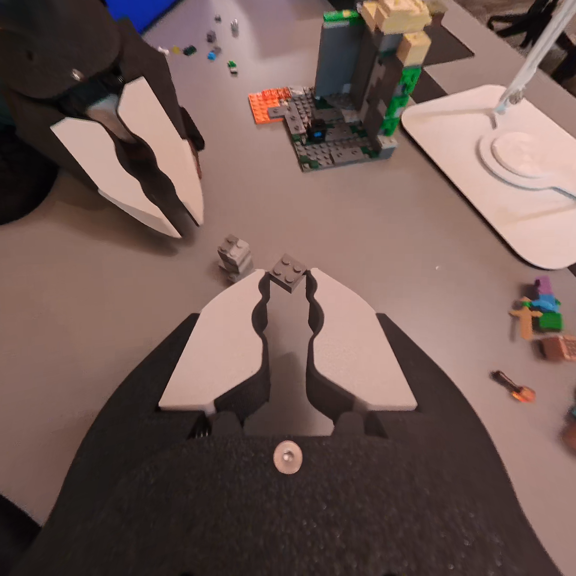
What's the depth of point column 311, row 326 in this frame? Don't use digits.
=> one hundred eight millimetres
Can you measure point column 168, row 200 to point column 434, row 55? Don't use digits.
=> four hundred six millimetres
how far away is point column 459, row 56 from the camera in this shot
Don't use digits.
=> three hundred thirty-three millimetres
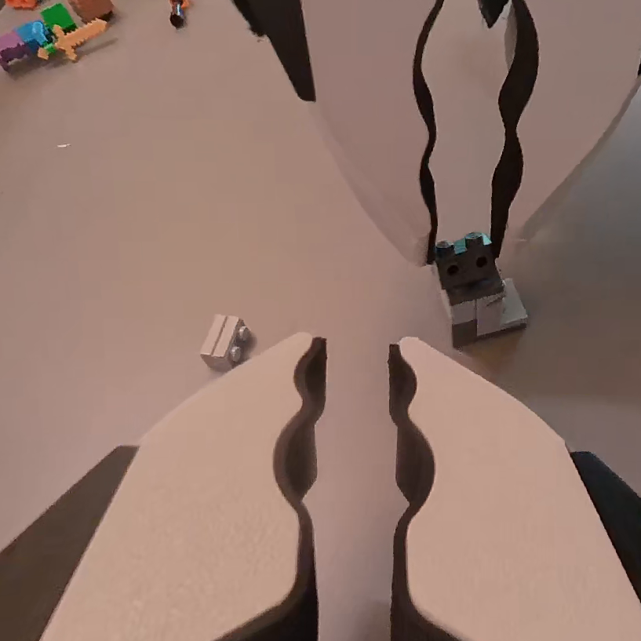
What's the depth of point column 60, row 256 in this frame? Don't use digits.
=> two hundred sixty-two millimetres
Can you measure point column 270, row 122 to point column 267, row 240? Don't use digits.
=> sixty-six millimetres
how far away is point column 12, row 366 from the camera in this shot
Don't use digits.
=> two hundred thirty-four millimetres
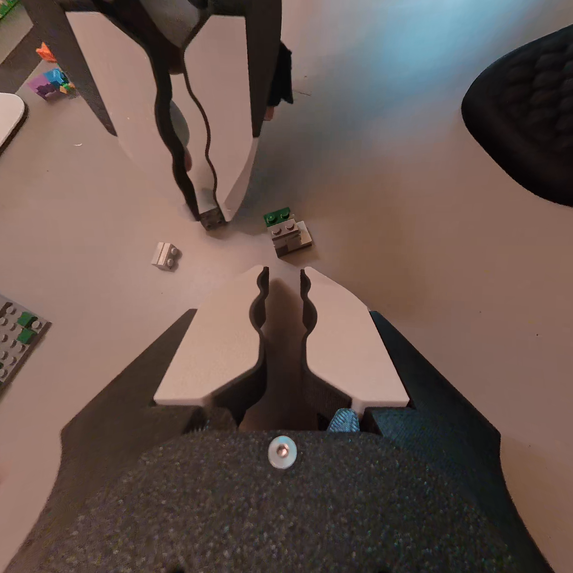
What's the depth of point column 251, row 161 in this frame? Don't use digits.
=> one hundred twenty-nine millimetres
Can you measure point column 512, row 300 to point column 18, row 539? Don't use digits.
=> two hundred ninety-three millimetres
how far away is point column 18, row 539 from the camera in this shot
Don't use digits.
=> one hundred twenty-four millimetres
